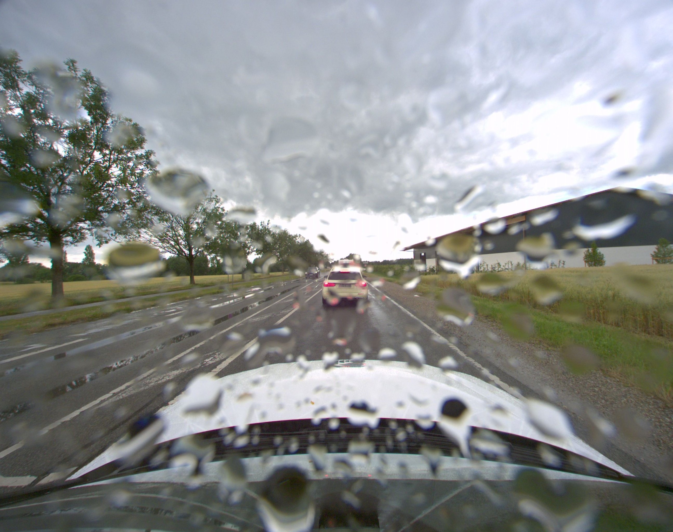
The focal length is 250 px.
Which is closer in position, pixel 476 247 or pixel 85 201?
pixel 85 201

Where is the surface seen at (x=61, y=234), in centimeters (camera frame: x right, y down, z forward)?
(-1724, -184, 1551)

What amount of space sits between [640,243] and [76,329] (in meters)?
53.4

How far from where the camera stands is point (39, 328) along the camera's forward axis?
8.17 meters

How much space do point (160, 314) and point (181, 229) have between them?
74.0 feet

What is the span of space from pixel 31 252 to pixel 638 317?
29.9 m

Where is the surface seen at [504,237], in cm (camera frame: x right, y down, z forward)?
(2470, -397, 3807)

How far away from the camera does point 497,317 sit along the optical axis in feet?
23.2

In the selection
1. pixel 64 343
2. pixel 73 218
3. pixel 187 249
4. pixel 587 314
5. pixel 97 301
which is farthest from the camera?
pixel 187 249

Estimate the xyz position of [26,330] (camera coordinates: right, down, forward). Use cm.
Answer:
(-992, 205, 795)

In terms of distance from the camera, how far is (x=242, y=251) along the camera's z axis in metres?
39.2

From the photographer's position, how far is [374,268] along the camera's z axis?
2663 inches

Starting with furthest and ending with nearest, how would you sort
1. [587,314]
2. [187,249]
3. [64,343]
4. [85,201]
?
[187,249] > [85,201] > [587,314] > [64,343]

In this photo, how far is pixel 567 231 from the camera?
3287 centimetres

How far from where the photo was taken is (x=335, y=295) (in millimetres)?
9219

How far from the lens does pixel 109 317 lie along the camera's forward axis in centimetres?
1086

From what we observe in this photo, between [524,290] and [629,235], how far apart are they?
125 ft

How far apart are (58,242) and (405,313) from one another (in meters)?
21.2

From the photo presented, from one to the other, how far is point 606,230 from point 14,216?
55.4 meters

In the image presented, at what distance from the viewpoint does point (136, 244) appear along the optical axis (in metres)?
24.4

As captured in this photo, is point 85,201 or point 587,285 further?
point 85,201

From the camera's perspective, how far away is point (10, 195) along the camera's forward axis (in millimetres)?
10686

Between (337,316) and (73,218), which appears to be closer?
(337,316)
